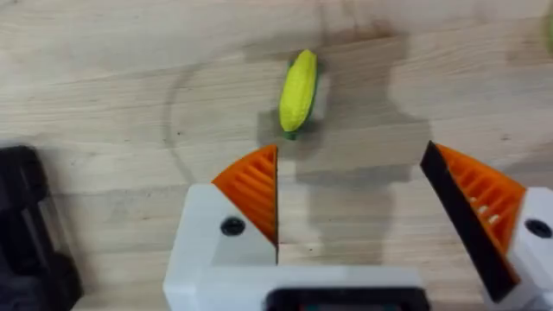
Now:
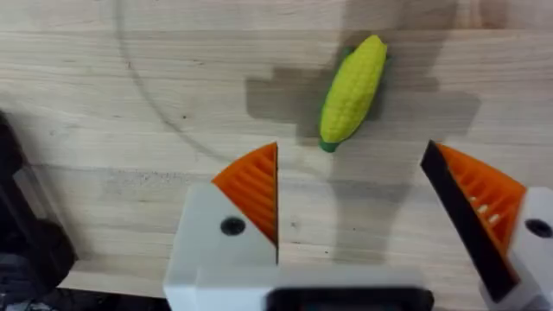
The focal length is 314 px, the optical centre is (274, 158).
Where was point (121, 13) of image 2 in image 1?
[131, 62]
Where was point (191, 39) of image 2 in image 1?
[181, 74]
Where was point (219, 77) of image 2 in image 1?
[204, 98]
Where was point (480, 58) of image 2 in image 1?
[387, 58]
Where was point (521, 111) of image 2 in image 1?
[428, 92]
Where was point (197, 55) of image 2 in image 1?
[186, 85]
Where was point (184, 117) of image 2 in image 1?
[178, 133]
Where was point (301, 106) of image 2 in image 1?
[267, 112]
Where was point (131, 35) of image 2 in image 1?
[138, 77]
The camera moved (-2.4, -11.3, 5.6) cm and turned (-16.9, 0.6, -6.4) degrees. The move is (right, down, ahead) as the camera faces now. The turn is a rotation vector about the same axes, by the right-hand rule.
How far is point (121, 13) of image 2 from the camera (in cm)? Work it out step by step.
In image 1: (131, 62)
Lens distortion: small
With the camera's turn undone = (131, 62) rotated by (16.9, -0.6, 6.4) degrees = (123, -73)
Shift in y = -73 − 13 = -86 px
Pixels from centre = -73 − 158 = -231 px
Depth = (focal length × move down − pixels from centre × move ahead) / shift = (314 × (-11.3) − (-231) × 5.6) / (-86) = (-3548.2 − (-1293.6)) / (-86) = -2254.6 / (-86) = 26.2 cm
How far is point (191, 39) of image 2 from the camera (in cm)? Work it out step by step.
In image 1: (181, 74)
Lens distortion: small
With the camera's turn undone = (181, 74) rotated by (16.9, -0.6, 6.4) degrees = (181, -50)
Shift in y = -50 − 39 = -89 px
Pixels from centre = -50 − 158 = -208 px
Depth = (focal length × move down − pixels from centre × move ahead) / shift = (314 × (-11.3) − (-208) × 5.6) / (-89) = (-3548.2 − (-1164.8)) / (-89) = -2383.4 / (-89) = 26.8 cm
